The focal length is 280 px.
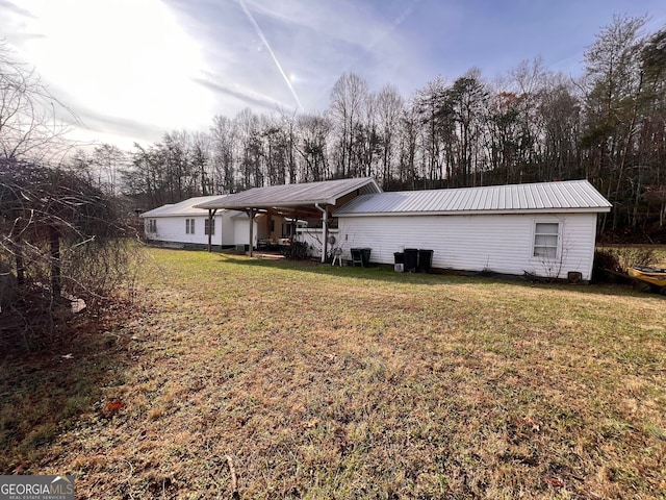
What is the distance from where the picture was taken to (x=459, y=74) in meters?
22.7

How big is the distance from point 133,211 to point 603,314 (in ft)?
27.0

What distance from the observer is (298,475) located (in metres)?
1.75

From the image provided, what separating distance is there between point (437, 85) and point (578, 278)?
2074 centimetres

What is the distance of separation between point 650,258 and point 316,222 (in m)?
14.0

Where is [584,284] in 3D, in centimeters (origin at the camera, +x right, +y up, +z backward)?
(751, -104, -845)

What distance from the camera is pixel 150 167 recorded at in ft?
102

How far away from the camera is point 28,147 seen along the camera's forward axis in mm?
3062

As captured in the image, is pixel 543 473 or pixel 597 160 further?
pixel 597 160

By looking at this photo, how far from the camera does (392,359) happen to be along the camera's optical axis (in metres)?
3.27

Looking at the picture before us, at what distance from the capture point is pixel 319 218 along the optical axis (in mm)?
15664

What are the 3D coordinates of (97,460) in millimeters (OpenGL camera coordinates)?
(-1536, -1373, -1842)

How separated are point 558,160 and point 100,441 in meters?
27.5

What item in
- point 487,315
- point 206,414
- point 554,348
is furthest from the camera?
point 487,315

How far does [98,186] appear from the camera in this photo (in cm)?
363

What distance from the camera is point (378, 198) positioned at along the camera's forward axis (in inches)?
530

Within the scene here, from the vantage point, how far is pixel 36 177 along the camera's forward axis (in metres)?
3.07

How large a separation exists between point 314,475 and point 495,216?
1000cm

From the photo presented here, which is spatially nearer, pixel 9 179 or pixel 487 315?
pixel 9 179

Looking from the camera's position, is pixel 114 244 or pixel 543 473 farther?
pixel 114 244

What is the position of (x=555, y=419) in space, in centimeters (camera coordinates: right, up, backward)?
(179, -136, -227)

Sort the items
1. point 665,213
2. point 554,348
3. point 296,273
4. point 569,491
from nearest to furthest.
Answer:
point 569,491
point 554,348
point 296,273
point 665,213

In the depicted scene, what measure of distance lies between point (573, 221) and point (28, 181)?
1186cm
